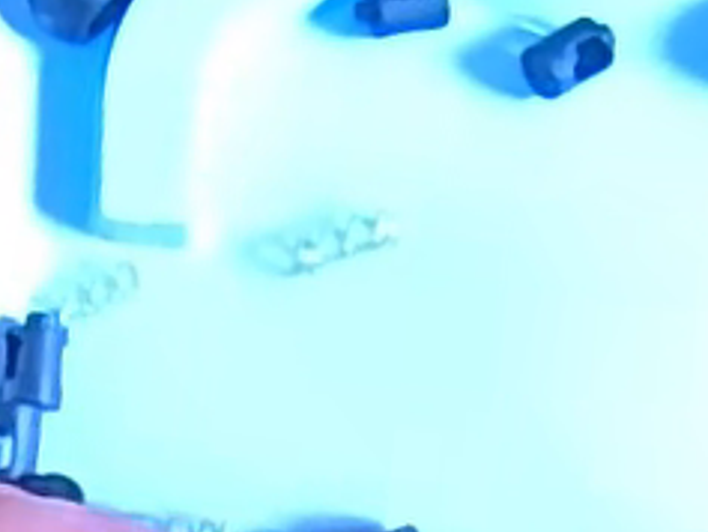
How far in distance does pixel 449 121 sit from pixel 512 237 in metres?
0.022

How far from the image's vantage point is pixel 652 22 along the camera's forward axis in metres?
0.304

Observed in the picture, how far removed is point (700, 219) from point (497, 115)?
3.7 cm

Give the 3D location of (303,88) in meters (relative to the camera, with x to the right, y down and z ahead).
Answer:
(-0.008, -0.029, 0.290)

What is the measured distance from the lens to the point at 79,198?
28.2 centimetres

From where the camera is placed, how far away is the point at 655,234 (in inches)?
11.75

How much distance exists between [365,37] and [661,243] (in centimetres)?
5.9

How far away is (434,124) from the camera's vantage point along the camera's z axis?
294 mm

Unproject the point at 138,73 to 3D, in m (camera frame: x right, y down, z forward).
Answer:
(-0.034, -0.031, 0.280)

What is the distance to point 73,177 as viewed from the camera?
28.3 centimetres

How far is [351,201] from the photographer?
28.8cm

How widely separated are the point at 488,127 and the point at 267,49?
1.53 inches

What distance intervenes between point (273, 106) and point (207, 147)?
1.4 cm

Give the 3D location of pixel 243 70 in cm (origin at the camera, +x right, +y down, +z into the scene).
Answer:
(-1.8, -3.2, 28.7)

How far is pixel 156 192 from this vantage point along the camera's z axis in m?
0.278

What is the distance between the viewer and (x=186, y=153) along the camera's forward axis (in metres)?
0.281

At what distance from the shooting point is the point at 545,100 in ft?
0.977

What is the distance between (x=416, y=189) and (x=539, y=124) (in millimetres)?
24
